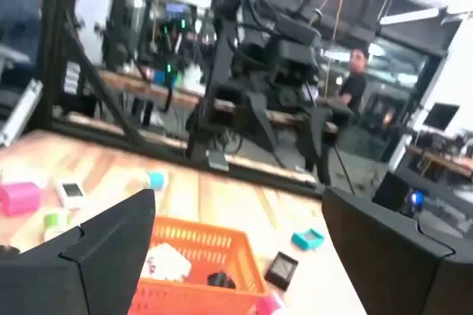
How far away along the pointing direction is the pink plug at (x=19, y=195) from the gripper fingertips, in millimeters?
227 mm
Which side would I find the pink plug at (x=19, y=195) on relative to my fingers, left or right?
left
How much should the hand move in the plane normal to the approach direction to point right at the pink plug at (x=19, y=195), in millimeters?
left 268 mm / down 122 mm
